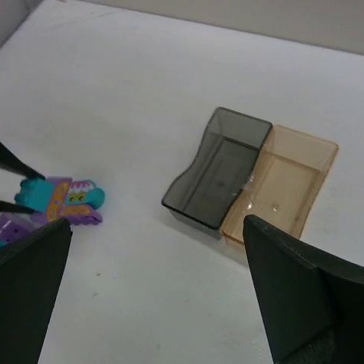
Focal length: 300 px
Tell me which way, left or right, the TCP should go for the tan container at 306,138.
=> right
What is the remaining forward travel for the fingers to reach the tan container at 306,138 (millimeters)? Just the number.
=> 195
